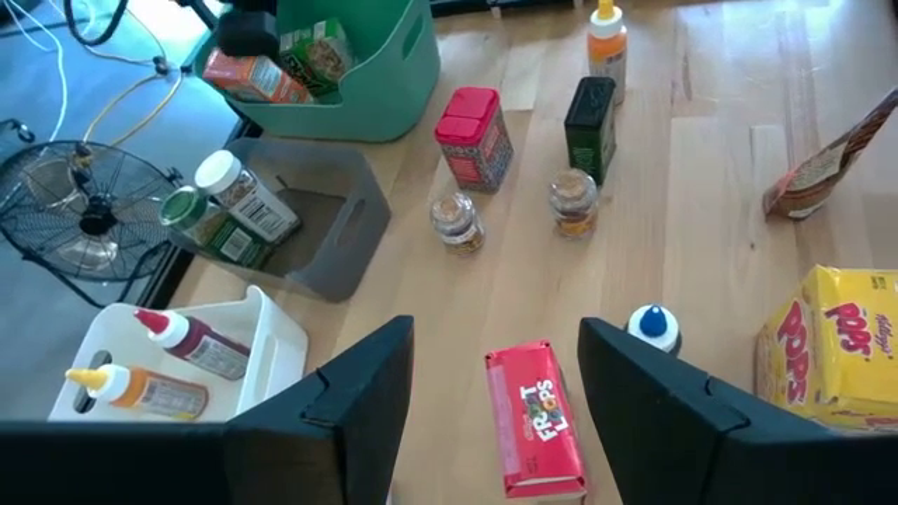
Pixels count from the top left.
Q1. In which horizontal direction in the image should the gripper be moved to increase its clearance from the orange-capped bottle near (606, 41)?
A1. Left

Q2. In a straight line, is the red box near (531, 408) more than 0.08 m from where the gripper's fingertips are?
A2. Yes

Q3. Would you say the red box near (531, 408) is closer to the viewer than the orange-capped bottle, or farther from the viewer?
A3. Closer

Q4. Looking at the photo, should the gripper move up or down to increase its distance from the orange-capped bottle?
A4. Down

